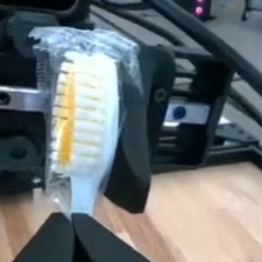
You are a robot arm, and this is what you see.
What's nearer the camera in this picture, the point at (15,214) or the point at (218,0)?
the point at (15,214)
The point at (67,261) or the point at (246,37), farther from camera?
the point at (246,37)
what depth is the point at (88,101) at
11.5 cm
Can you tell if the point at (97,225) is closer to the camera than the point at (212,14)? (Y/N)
Y
